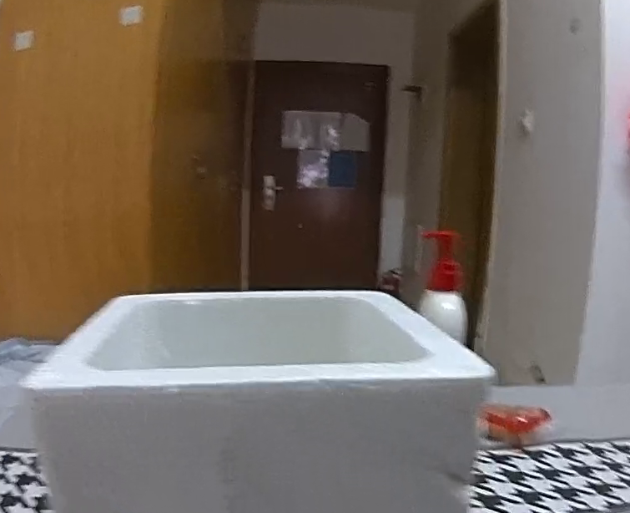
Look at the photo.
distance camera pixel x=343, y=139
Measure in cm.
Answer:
393
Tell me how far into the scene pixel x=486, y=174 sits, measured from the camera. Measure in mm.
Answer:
2552
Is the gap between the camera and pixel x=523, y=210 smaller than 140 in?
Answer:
yes
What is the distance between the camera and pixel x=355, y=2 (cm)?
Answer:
377
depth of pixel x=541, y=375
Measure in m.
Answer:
1.63
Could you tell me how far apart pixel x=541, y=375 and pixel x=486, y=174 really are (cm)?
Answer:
125
